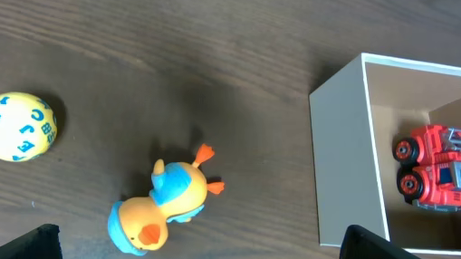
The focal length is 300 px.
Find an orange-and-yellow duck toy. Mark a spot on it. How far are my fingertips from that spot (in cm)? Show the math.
Where the fingertips would meet: at (195, 241), depth: about 9.5 cm
Orange-and-yellow duck toy: at (141, 215), depth: about 25.8 cm
Ahead = object depth - fingertip depth = 25.8 - 9.5 = 16.3 cm
Right of the fingertips: about -4.8 cm
Down from the fingertips: about 3.5 cm
Distance = sqrt(ahead^2 + right^2 + down^2) = sqrt(16.3^2 + (-4.8)^2 + 3.5^2) = 17.3 cm
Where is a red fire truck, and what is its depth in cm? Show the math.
Location: (441, 174)
Edge pixels: (438, 125), (438, 210)
Apparent span = 210 - 125 = 85 px
True span: about 9.9 cm
Depth = focal length * true span / apparent span = 300 * 9.9 / 85 = 34.9 cm
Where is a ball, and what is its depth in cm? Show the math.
Location: (16, 130)
Edge pixels: (15, 92), (15, 160)
Apparent span = 160 - 92 = 68 px
True span: about 6.1 cm
Depth = focal length * true span / apparent span = 300 * 6.1 / 68 = 26.9 cm
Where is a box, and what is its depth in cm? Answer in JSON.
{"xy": [388, 95], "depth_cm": 36.6}
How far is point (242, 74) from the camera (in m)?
0.377
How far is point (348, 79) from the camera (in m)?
0.304
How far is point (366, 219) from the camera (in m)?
0.263
